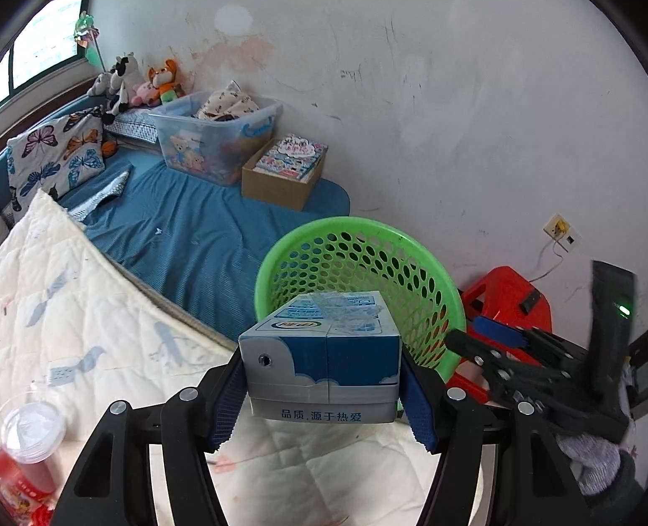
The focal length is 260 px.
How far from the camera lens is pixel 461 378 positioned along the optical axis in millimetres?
723

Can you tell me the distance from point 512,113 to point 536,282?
27.01 inches

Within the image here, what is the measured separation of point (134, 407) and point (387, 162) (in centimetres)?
89.2

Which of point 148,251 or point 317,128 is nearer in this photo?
point 148,251

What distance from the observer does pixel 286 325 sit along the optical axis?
4.22 inches

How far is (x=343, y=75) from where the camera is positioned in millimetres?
662

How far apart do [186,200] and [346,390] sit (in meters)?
0.817

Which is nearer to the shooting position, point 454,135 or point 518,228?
point 454,135

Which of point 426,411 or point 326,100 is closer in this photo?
point 426,411

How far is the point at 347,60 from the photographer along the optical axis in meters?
0.618

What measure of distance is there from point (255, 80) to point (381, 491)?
1106mm

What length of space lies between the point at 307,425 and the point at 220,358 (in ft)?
0.280

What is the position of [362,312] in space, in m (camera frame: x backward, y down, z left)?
(-0.124, 0.024, -0.019)

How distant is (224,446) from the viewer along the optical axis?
0.140 meters

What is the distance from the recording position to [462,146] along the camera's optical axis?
661 mm

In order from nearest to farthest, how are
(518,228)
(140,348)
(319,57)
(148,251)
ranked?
(140,348), (148,251), (319,57), (518,228)

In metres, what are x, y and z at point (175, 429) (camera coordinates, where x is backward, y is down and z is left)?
(-0.051, 0.045, 0.041)

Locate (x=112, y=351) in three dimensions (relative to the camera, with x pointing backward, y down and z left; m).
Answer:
(-0.158, 0.073, 0.184)

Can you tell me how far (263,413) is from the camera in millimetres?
96

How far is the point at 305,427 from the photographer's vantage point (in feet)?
0.533

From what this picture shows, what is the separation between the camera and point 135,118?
81.2 cm

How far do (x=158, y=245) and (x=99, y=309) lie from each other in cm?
49.9

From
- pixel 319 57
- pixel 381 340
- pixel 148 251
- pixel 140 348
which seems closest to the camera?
pixel 381 340
